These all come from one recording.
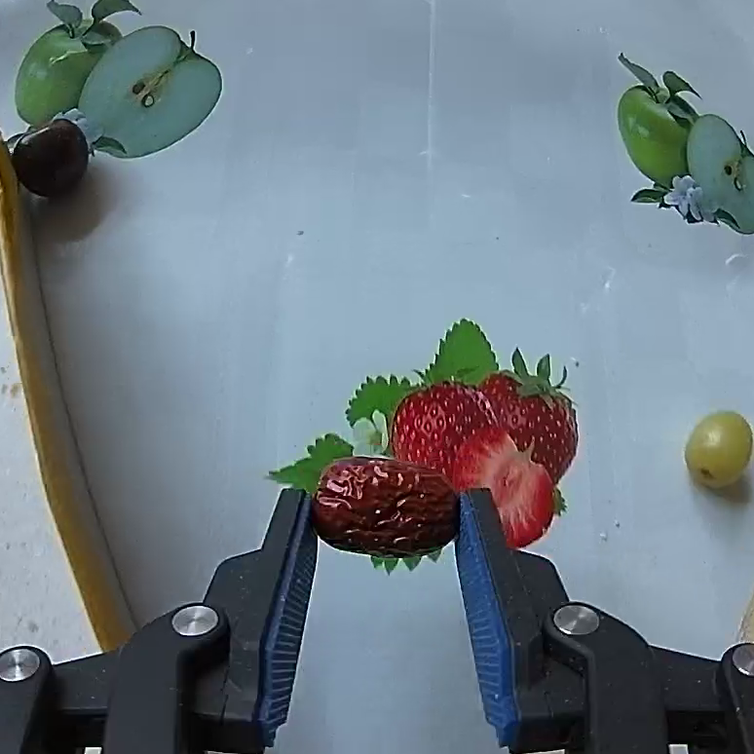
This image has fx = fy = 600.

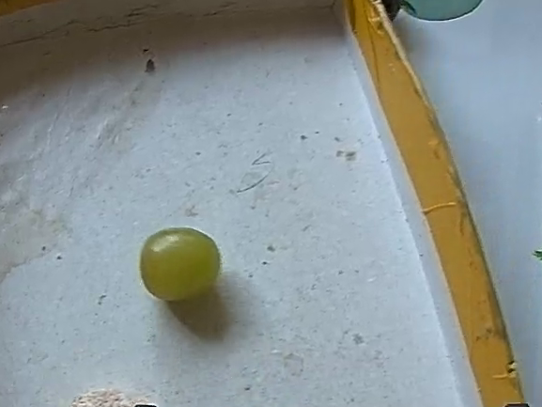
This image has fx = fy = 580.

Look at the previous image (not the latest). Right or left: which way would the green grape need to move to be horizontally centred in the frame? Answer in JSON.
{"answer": "left"}
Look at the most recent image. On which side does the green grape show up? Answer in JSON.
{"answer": "left"}
